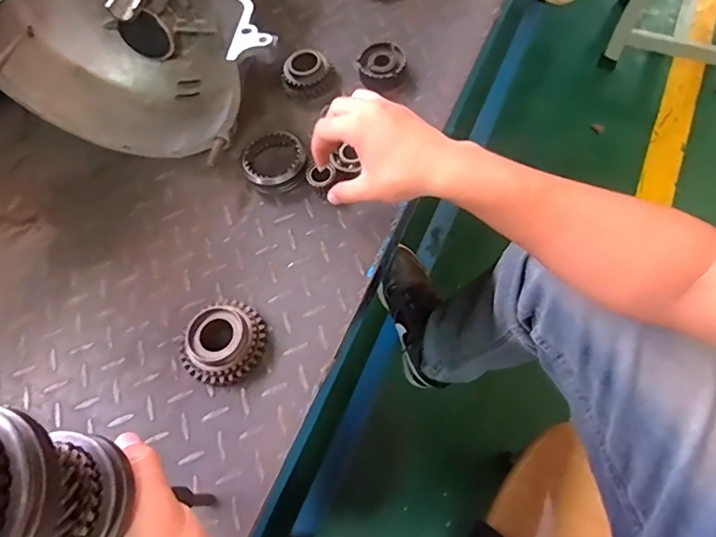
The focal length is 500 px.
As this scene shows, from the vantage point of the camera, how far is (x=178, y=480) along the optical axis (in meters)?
0.412

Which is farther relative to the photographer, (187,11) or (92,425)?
(187,11)

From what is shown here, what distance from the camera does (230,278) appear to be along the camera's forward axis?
0.494m

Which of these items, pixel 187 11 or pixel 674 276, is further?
pixel 187 11

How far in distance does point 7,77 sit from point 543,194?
1.765 ft

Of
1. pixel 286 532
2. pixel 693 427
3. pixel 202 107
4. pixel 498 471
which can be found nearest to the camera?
pixel 693 427

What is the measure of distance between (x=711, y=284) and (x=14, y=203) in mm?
675

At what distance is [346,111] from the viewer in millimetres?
450

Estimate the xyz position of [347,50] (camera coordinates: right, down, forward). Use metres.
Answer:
(-0.013, -0.269, 0.612)

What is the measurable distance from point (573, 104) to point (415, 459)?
1072 mm

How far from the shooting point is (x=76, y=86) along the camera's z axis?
56.3 centimetres

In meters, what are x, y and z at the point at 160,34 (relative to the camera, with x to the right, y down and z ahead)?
(-0.219, -0.260, 0.557)

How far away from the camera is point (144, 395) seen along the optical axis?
453 mm

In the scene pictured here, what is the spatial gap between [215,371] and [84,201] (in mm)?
269

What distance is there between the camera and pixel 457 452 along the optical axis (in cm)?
102.2

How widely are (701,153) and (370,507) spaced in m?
1.235

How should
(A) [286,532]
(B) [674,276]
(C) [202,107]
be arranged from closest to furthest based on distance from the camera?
(B) [674,276] < (C) [202,107] < (A) [286,532]

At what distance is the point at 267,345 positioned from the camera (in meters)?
0.461

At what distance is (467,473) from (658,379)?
26.59 inches

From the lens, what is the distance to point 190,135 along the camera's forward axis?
0.565m

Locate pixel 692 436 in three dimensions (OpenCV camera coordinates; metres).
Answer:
(0.291, 0.146, 0.425)

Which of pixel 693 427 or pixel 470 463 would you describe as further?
pixel 470 463

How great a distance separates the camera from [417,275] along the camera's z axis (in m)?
0.884
